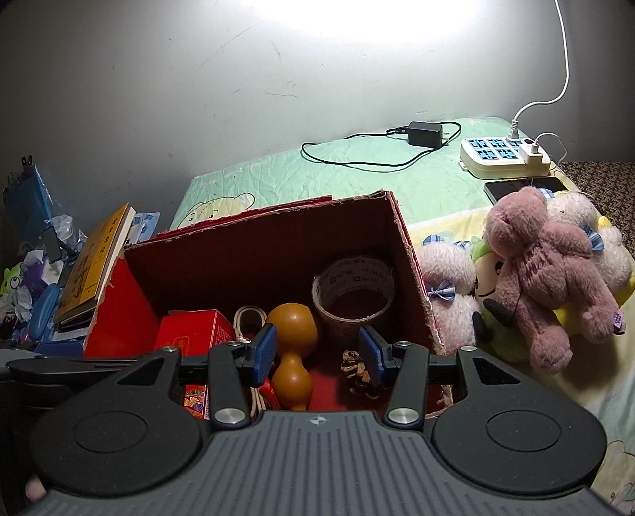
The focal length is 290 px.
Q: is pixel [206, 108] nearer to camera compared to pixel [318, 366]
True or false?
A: False
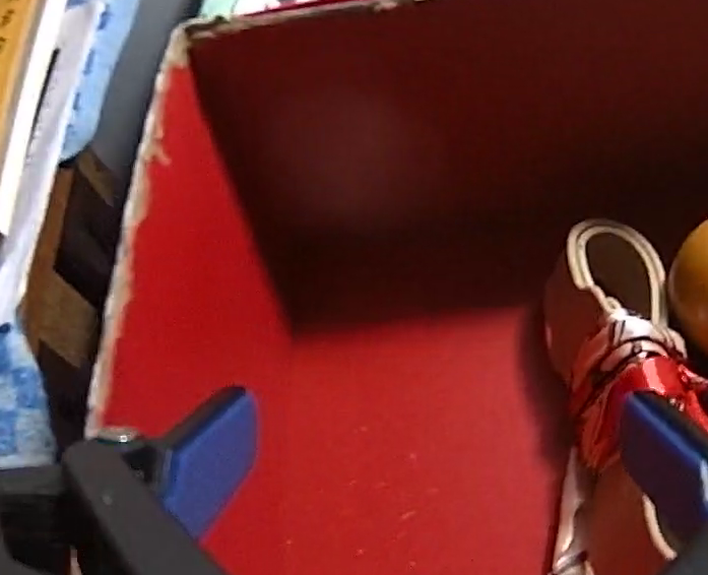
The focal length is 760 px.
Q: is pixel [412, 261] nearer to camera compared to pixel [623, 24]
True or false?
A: False
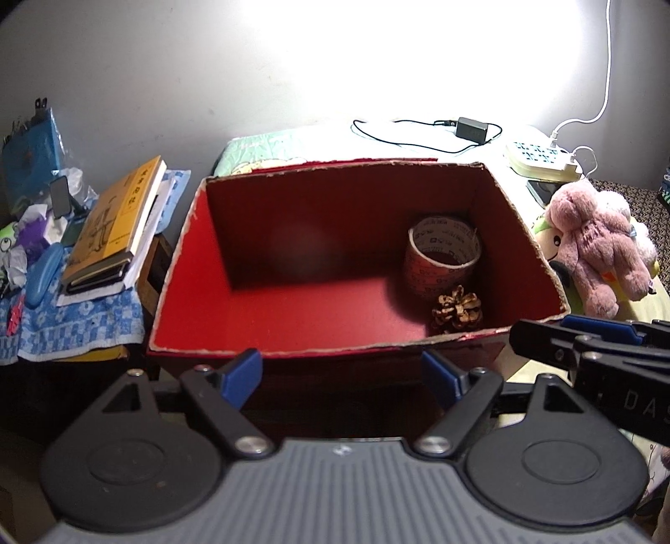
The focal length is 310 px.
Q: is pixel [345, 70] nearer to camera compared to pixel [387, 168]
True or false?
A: False
